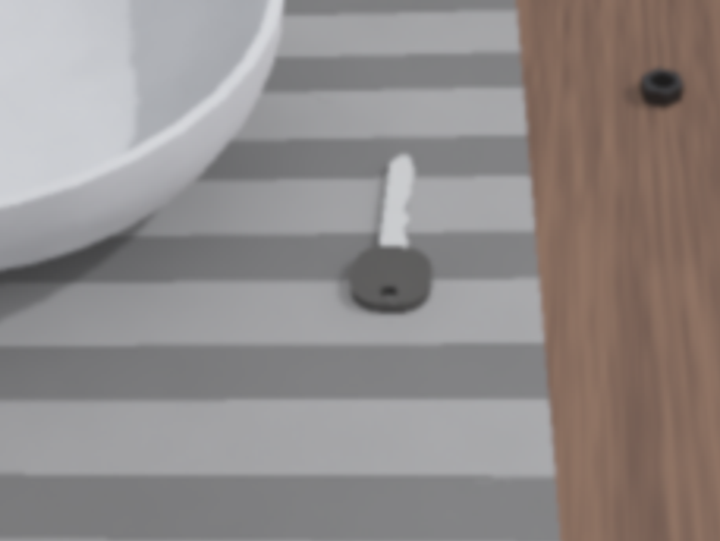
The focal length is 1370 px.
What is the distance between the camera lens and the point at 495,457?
0.27 m

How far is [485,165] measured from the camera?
33.5 cm

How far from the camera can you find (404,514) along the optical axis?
0.27 meters

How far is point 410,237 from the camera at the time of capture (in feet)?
1.04

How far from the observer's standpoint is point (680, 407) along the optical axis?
11.08 inches

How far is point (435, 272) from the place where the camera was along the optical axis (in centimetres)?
31.0
